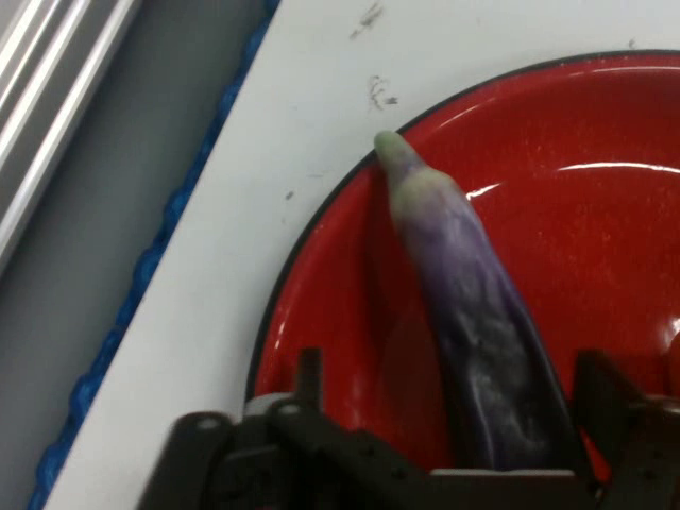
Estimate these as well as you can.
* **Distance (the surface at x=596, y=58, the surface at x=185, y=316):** 175 mm
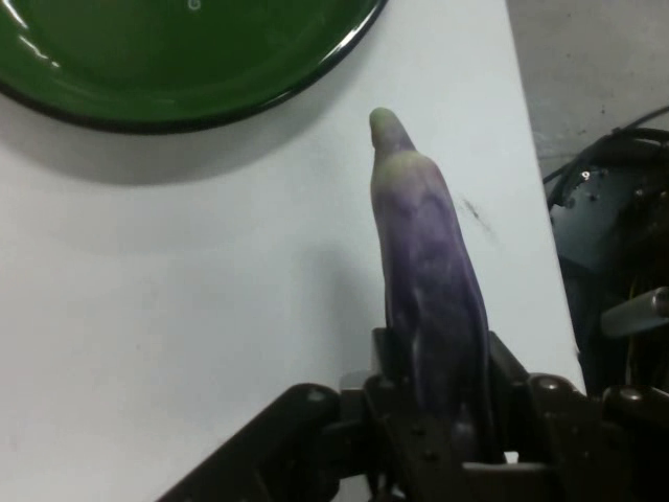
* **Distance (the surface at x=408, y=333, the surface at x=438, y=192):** 38 mm
